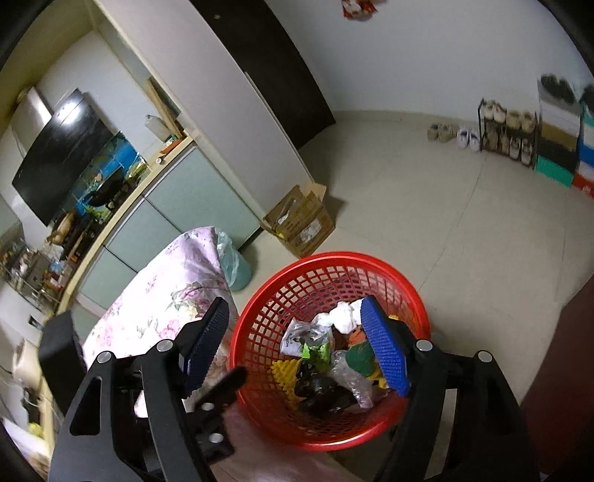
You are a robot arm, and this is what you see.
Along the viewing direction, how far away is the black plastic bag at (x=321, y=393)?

I'd estimate 18.2 cm.

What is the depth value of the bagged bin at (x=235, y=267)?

I'd say 118.0 cm.

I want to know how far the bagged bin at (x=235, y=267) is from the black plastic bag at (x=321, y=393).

approx 105.4 cm

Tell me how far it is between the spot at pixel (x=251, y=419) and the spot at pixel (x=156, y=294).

Estimated: 29.7 cm.

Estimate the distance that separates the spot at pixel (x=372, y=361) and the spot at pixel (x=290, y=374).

10.6 cm

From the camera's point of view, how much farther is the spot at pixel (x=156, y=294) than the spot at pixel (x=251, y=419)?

Close to 19.1 cm.

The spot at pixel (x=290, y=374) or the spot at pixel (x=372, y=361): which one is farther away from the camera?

The spot at pixel (x=290, y=374), it's more distant.

